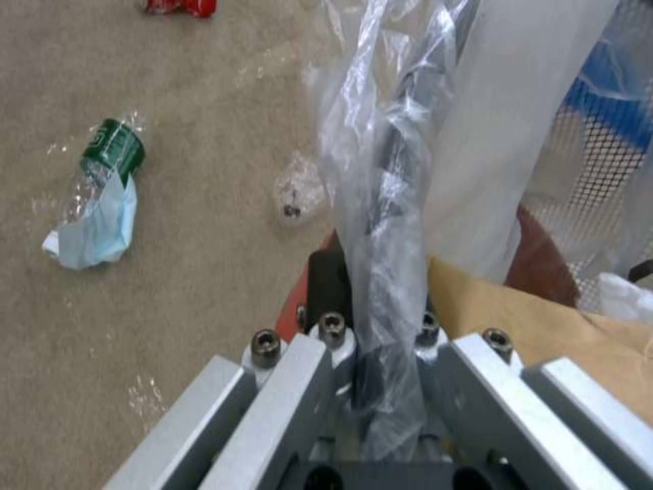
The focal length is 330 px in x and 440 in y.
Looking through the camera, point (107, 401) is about 38.4 centimetres away.
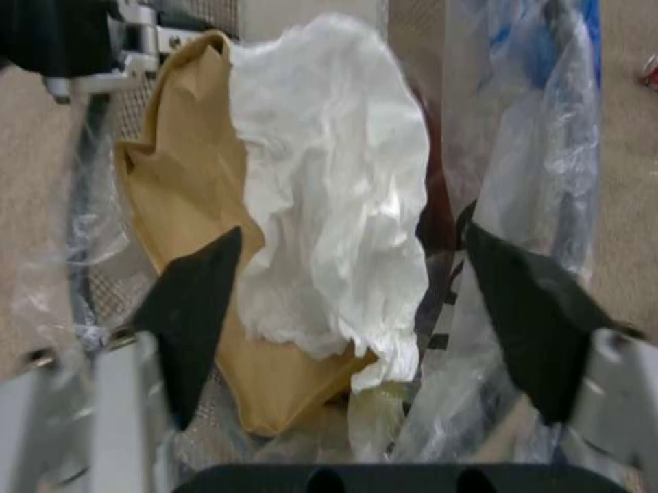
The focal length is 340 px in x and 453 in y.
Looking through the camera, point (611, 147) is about 60.8 centimetres away.
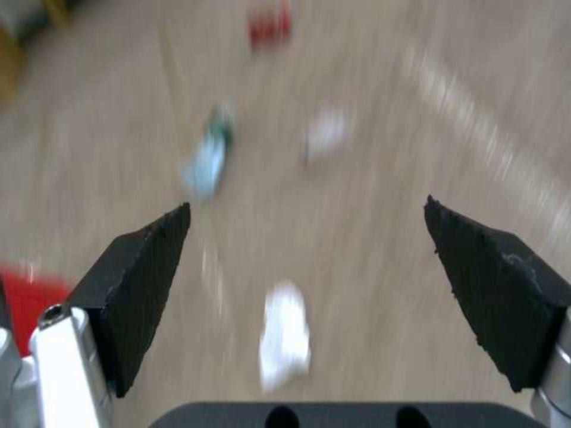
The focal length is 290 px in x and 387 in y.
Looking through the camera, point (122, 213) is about 71.3 centimetres away.
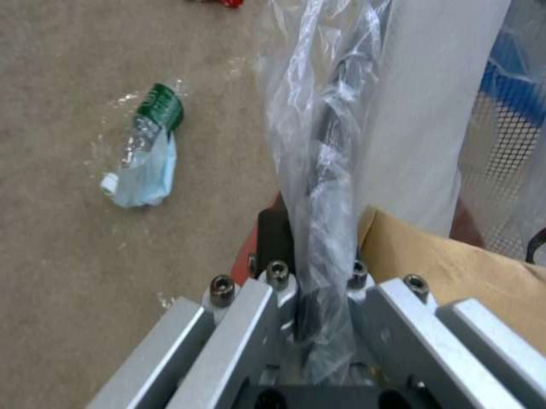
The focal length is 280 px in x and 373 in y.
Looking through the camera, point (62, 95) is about 44.9 centimetres away.
